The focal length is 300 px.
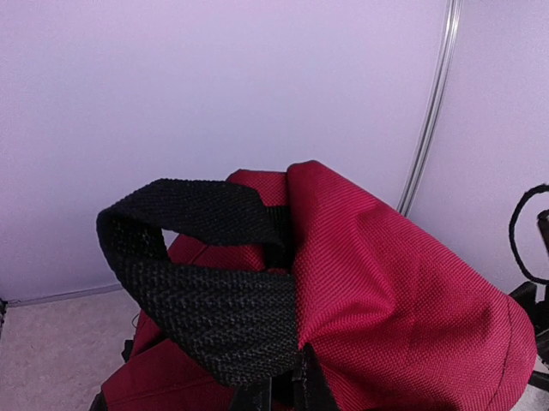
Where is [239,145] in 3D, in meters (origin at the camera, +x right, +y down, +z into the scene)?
(-0.069, -0.118, 0.583)

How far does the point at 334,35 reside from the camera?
537 millimetres

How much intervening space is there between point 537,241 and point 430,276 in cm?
74.0

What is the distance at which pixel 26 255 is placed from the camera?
0.475 m

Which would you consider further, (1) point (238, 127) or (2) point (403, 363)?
(1) point (238, 127)

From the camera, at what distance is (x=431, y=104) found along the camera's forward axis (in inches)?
29.80

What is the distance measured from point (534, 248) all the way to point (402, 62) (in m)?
0.571

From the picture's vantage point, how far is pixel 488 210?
0.670 m

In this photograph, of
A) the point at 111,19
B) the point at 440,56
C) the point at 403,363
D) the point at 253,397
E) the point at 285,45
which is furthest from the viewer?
the point at 440,56

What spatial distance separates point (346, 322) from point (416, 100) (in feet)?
2.639

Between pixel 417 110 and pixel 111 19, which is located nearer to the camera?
pixel 111 19

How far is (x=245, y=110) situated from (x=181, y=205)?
1.663ft

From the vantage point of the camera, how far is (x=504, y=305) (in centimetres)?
8.8

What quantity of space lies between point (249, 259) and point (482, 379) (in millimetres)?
95

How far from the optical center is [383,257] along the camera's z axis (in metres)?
0.100

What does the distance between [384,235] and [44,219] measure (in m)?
0.603

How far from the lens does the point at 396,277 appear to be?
0.318ft

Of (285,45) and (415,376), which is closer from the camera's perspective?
(415,376)

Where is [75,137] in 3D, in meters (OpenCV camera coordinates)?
(-0.339, -0.116, 0.428)

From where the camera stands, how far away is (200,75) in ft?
1.562

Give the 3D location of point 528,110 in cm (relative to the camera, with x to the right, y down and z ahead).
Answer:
(59.6, -22.6, 51.1)

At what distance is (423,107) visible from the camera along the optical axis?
0.756m

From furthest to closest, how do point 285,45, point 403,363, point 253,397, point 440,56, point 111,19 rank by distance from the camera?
point 440,56, point 285,45, point 111,19, point 403,363, point 253,397
